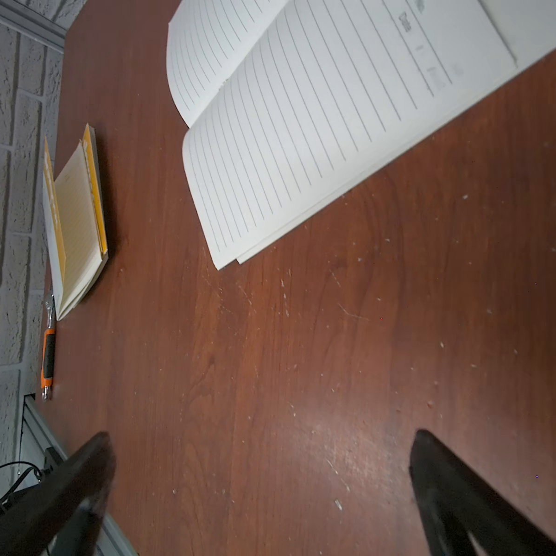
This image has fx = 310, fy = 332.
- If I wanted my jaws lined up with the page located at (215,29), how far would I slide sideways? Roughly is fine.
- Left: 5 centimetres
- tcp to the page located at (215,29) along the approach axis, how far
Roughly is fine.
- 26 centimetres
